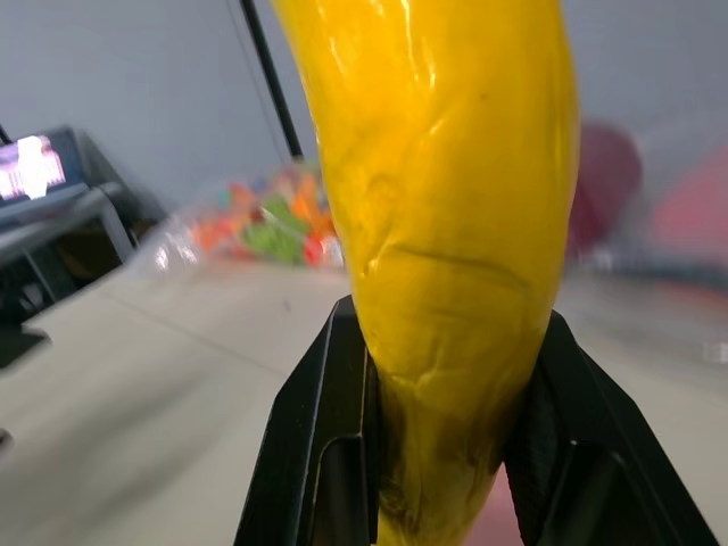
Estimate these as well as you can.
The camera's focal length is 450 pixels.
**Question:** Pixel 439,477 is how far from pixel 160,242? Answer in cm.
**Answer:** 57.4 centimetres

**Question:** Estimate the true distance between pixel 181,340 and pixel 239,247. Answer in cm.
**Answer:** 13.0 centimetres

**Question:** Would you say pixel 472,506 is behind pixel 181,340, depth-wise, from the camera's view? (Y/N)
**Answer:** N

